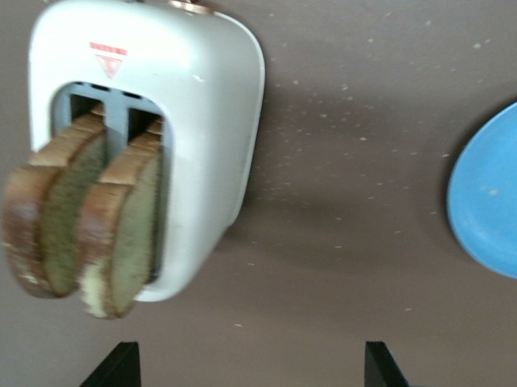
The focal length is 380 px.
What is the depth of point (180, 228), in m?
0.274
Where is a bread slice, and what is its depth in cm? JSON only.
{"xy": [45, 191], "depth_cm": 20.6}
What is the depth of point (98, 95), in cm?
24.8
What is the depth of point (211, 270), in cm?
48.5
